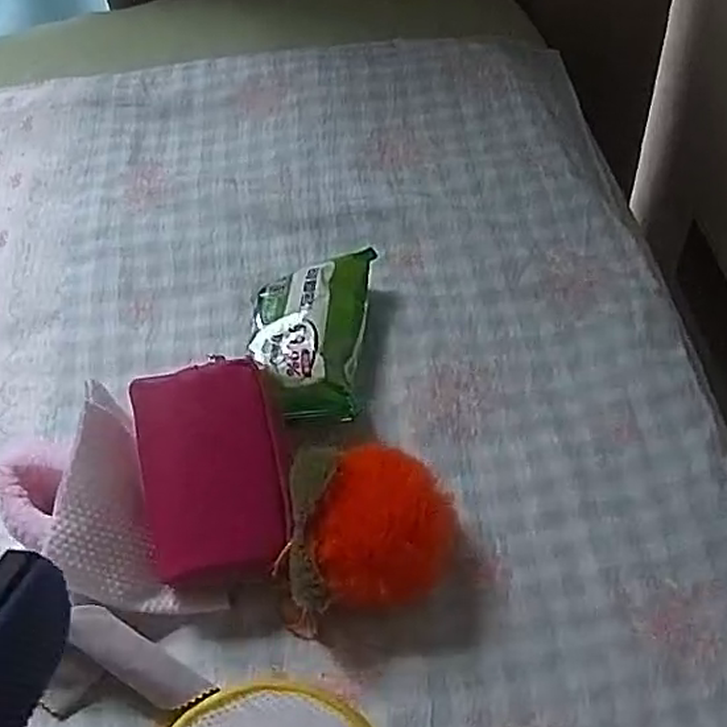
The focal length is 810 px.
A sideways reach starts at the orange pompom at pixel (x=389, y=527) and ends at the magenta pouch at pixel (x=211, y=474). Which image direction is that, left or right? Left
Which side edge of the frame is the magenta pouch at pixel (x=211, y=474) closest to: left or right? Left
